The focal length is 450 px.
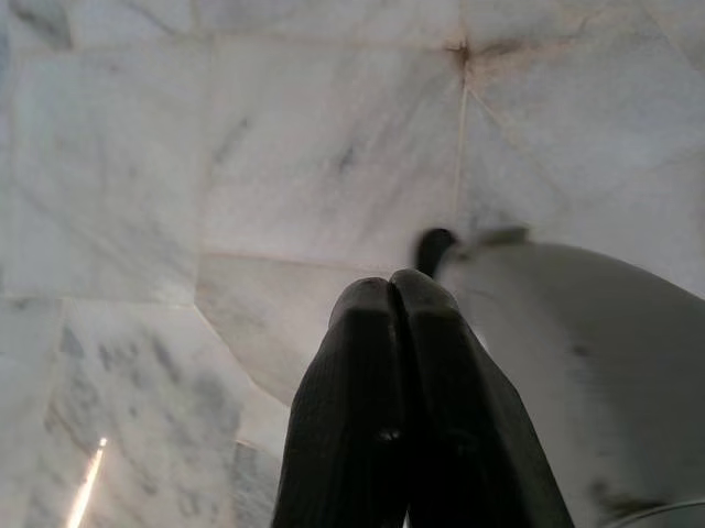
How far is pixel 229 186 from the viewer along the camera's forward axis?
663mm

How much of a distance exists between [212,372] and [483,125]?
54.4 cm

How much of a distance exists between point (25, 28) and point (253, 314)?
0.568 m

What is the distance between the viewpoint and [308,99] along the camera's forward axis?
64.0 cm

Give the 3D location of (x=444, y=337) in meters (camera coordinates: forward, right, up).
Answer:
(0.067, 0.013, -0.011)

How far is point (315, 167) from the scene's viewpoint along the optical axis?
0.647 meters

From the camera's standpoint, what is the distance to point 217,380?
0.690 metres

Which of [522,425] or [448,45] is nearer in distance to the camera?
[522,425]

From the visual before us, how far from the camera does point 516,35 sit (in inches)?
23.85

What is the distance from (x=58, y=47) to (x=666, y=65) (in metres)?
0.884

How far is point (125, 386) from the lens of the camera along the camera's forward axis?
70.7 cm

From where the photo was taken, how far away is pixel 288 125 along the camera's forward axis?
0.647 metres

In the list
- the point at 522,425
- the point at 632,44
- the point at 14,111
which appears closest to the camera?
the point at 522,425

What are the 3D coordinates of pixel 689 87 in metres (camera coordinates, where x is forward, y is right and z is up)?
(0.595, 0.448, 0.243)

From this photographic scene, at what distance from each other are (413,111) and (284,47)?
20.9 cm

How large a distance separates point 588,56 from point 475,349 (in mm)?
680

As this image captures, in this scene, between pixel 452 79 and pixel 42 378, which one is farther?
pixel 42 378

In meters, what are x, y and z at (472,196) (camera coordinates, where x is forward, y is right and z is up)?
(0.627, 0.162, 0.099)

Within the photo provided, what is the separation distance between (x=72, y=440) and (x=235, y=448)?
27.8cm

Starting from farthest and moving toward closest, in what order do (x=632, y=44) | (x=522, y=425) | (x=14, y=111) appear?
(x=14, y=111) > (x=632, y=44) > (x=522, y=425)

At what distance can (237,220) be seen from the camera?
2.187ft

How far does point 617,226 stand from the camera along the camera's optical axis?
61.6 cm

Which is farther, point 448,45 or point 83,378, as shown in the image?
point 83,378
